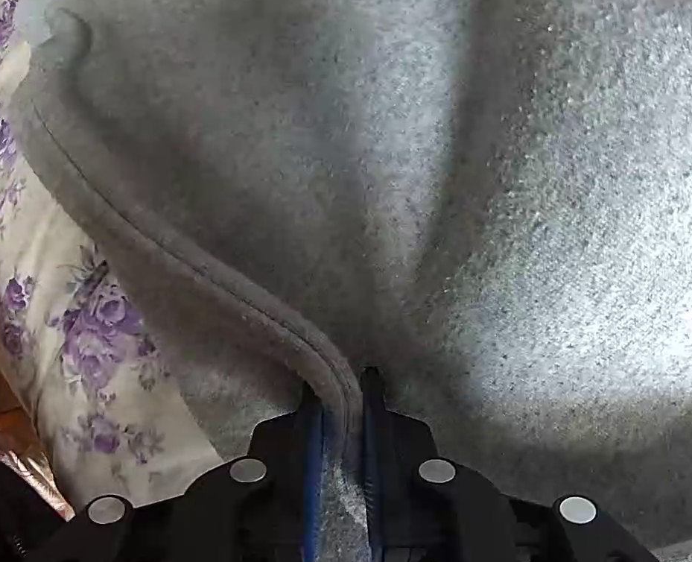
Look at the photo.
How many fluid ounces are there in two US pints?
There are 32 US fluid ounces in two US pints.
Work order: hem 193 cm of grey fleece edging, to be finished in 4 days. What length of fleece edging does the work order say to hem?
The work order says to hem 193 cm of fleece edging.
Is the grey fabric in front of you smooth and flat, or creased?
Creased, with soft folds
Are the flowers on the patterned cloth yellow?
No, they're purple.
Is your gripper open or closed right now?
Closed on the fabric's edge
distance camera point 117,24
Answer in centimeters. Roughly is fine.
Approximately 15cm.
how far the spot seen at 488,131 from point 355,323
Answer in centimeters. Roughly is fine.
My estimate is 7cm.
